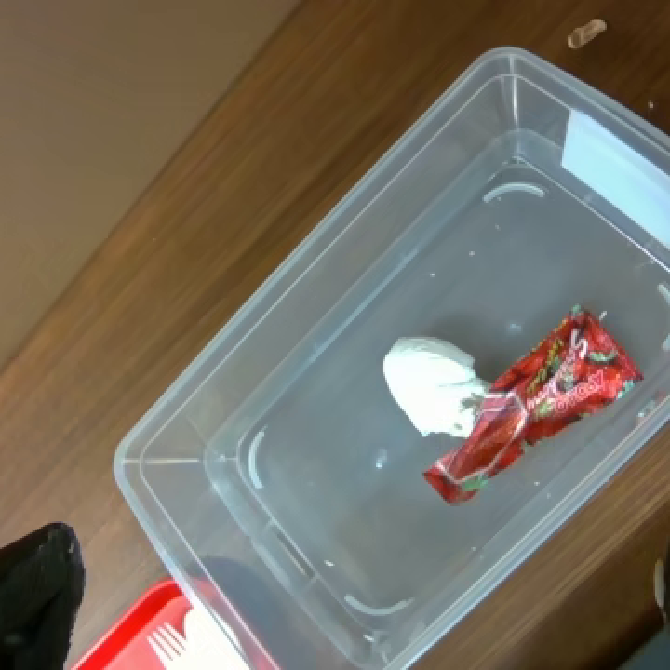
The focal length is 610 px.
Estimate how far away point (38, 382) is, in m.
0.481
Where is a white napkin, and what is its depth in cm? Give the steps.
Pixel: (430, 388)
Opposite edges: (381, 367), (479, 405)
Apparent span = sqrt((479 - 381)**2 + (405 - 367)**2) = 105 px
True span ~ 6.1 cm
Depth = focal length * true span / apparent span = 610 * 6.1 / 105 = 35.4 cm
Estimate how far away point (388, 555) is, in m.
0.375
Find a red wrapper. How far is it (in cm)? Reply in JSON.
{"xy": [540, 399], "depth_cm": 35.8}
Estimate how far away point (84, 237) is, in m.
0.464
